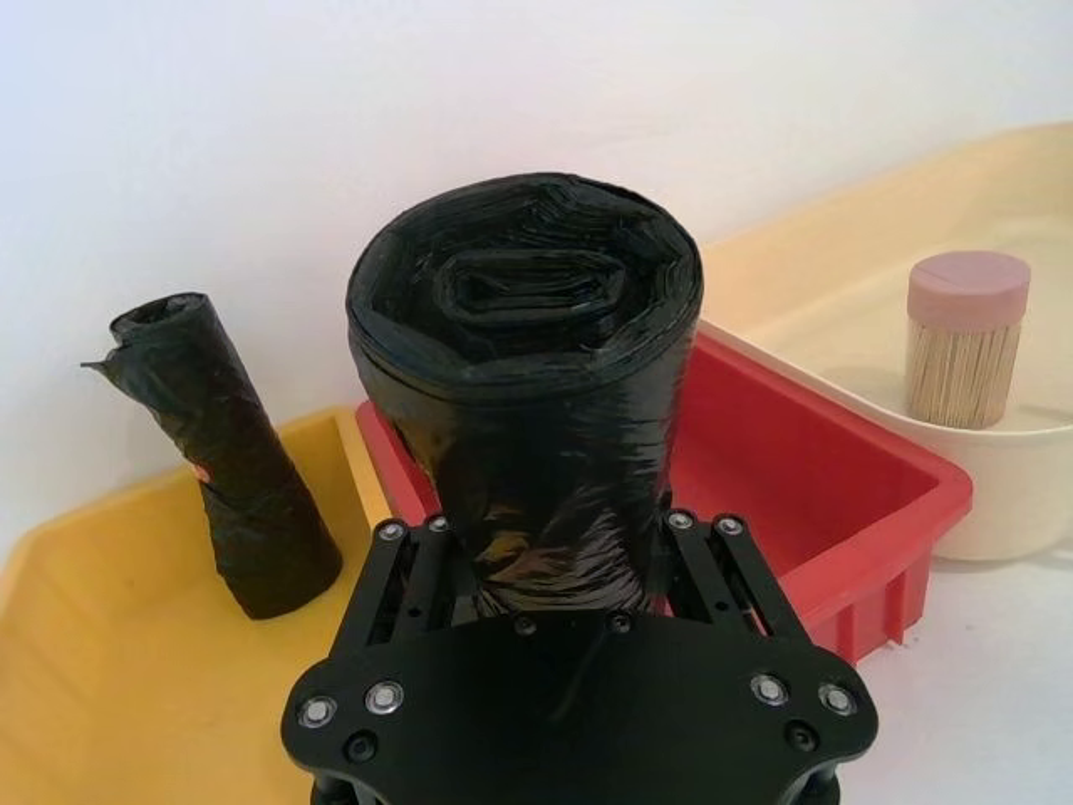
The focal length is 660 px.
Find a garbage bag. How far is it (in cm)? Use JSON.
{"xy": [176, 364], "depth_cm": 27.4}
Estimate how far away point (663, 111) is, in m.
0.411
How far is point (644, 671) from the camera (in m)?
0.102
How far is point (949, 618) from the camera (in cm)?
26.6
